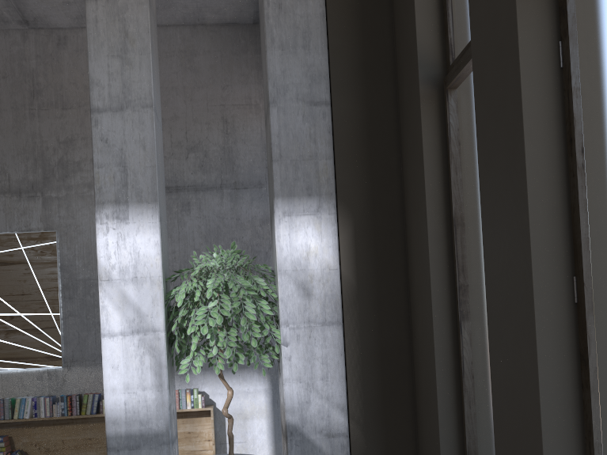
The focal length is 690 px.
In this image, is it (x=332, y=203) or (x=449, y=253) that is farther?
(x=332, y=203)

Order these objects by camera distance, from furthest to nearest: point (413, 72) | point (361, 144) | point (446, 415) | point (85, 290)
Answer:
1. point (85, 290)
2. point (361, 144)
3. point (413, 72)
4. point (446, 415)

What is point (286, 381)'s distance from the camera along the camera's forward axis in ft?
14.4

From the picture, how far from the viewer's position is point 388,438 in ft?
14.4

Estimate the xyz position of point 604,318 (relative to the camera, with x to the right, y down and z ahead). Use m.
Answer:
(1.10, 0.34, 2.57)

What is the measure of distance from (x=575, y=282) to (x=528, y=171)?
465 mm

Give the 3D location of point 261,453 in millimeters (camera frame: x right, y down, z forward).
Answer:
(-470, 2544, 7570)

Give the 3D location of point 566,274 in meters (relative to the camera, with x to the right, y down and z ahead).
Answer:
(1.01, 0.18, 2.72)

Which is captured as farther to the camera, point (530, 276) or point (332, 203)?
point (332, 203)

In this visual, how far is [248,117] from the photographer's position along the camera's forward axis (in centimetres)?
815

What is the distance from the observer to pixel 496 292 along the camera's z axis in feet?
10.0

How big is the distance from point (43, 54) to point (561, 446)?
7225 millimetres

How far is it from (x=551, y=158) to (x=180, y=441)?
5.88 m

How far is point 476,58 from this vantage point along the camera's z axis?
330 cm

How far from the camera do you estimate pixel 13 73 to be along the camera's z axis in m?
7.96

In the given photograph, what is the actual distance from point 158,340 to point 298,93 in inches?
72.5

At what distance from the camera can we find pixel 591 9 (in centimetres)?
269

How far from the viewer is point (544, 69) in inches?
112

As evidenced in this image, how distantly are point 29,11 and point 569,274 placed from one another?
6786 mm

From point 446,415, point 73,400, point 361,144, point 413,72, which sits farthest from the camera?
point 73,400

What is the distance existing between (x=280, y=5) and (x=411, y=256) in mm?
1852

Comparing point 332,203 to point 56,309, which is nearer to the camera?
point 332,203

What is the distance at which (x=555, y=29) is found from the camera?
286 centimetres
